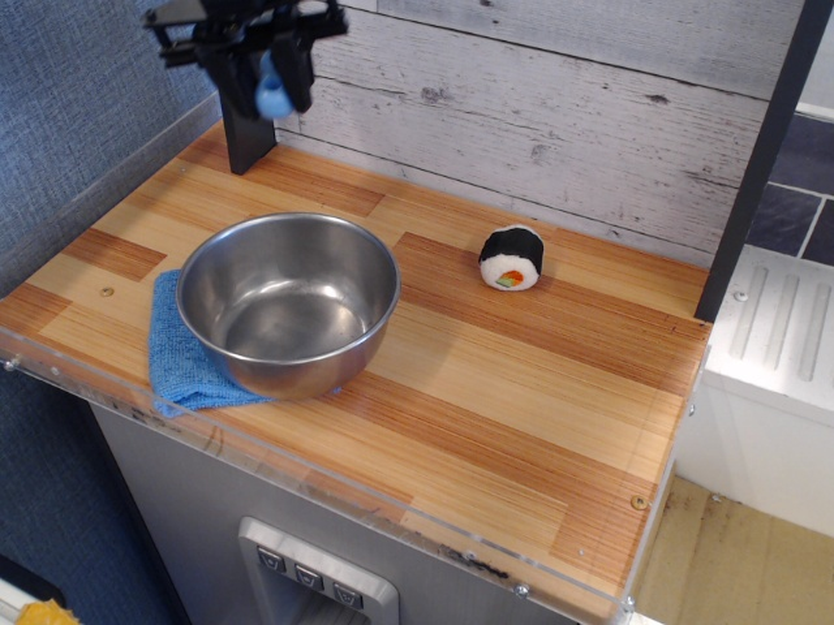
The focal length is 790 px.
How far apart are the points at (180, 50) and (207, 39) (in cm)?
1.8
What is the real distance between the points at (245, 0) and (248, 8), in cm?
0.4
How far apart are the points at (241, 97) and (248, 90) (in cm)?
0.9
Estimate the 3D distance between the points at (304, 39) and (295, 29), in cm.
1.2
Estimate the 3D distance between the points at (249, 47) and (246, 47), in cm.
0.1
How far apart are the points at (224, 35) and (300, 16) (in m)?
0.041
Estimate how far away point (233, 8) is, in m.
0.387
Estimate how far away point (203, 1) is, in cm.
38.3
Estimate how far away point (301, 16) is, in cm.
40.8
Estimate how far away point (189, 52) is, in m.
0.414
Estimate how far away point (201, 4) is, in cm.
38.5
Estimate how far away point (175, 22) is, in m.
0.396
